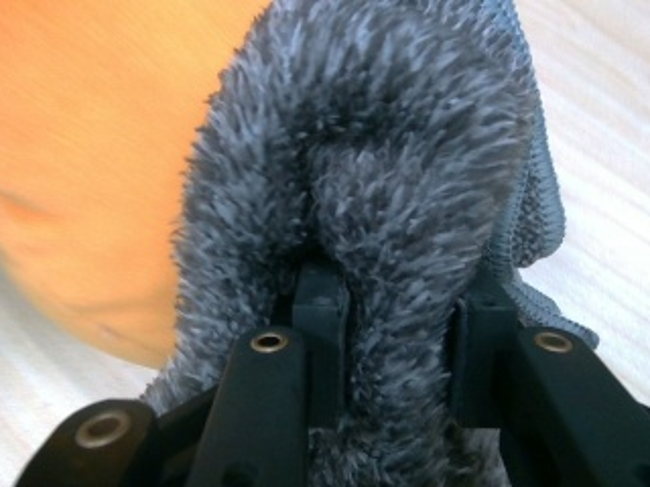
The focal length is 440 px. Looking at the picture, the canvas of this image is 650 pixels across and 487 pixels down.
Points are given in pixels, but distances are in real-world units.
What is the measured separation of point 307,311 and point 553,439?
4.0cm

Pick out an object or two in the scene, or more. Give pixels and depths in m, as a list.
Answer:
- grey furry cloth (395, 173): 0.075 m

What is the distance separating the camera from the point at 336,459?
0.085m

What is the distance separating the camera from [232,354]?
0.227ft

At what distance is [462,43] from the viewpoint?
7.1 centimetres

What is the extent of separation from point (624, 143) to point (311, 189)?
17.0 cm

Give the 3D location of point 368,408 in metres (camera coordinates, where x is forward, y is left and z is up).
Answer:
(0.081, -0.008, -0.031)

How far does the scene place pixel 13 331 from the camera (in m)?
0.175

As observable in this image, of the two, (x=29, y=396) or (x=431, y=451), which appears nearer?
(x=431, y=451)

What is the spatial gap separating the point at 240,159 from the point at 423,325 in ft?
0.143

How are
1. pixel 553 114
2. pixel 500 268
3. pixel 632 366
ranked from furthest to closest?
pixel 553 114 → pixel 632 366 → pixel 500 268

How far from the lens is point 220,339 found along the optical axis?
0.292ft

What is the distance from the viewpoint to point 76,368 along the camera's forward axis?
0.557 feet

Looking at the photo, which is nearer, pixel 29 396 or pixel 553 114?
pixel 29 396

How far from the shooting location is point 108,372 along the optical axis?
0.553 ft

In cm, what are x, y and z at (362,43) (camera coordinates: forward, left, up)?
(7.1, -0.6, 3.2)

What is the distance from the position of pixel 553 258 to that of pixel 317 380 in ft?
0.437

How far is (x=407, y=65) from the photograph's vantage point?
0.071 meters
